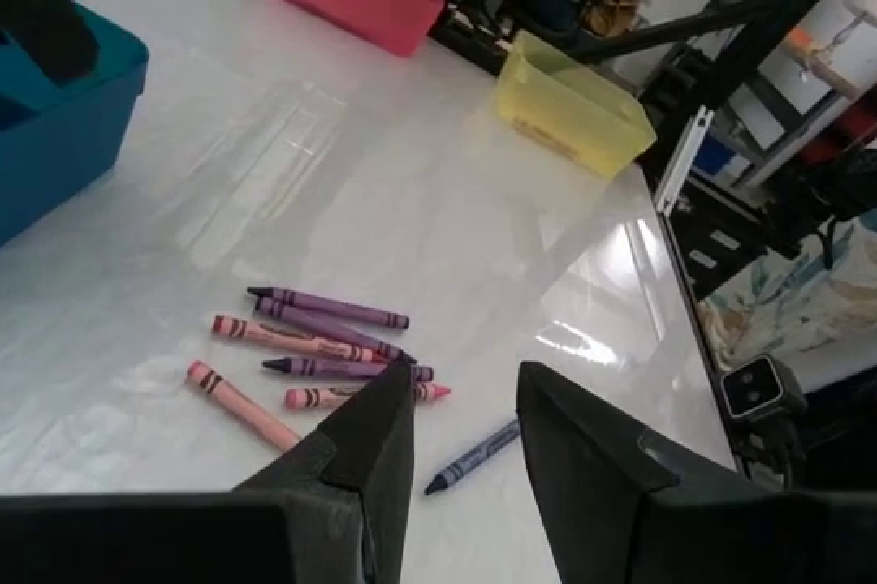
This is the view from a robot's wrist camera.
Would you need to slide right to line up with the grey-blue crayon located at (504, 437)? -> yes
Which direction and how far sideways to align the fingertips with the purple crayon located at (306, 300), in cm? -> left by 7.0
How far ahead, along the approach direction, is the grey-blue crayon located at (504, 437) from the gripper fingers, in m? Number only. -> 0.148
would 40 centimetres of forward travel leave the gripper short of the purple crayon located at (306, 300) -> no
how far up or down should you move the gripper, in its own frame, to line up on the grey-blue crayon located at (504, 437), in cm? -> down by 11.4
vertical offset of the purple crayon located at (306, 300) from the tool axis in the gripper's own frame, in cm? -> down by 4.1
